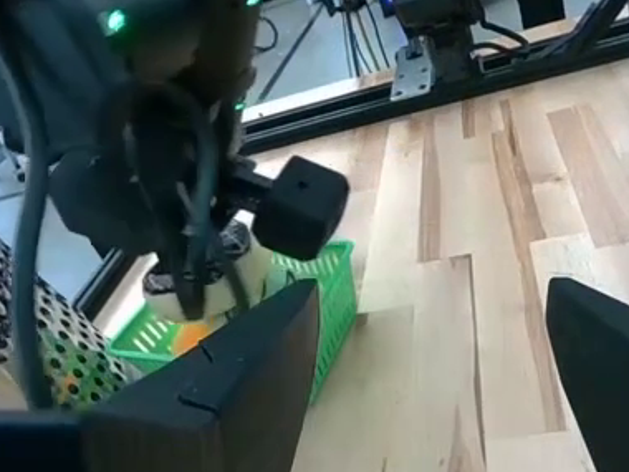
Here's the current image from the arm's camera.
Query: What is the depth value of the basket at (141, 345) in cm? Round it.
Result: About 37 cm.
Query: Is the basket at (141, 345) positioned to the left or right of the gripper in this frame?
Result: Left.
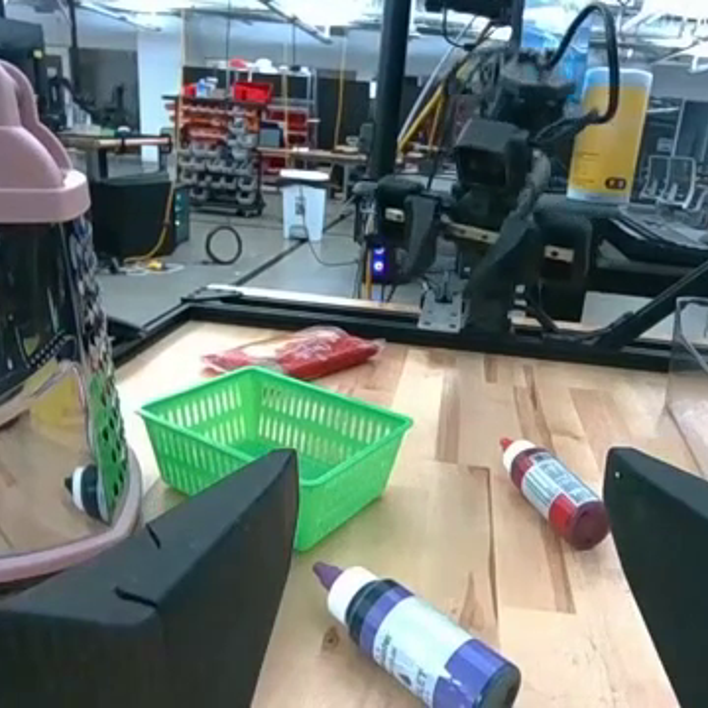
Query: What is the depth value of the red-labelled bottle in cm? Round it.
Result: About 41 cm.
Query: Is the red-labelled bottle positioned to the left or right of the gripper in this frame?
Result: Right.
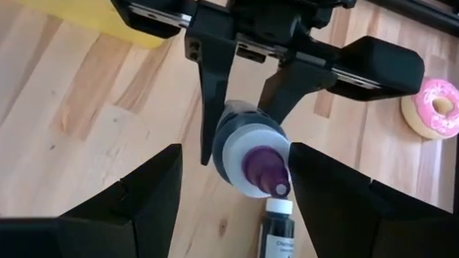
Query: What is the depth value of the white label at (279, 250) in cm? Round it.
Result: About 29 cm.
Query: Is the pink-frosted donut positioned to the left or right of the gripper in this frame?
Result: Right.
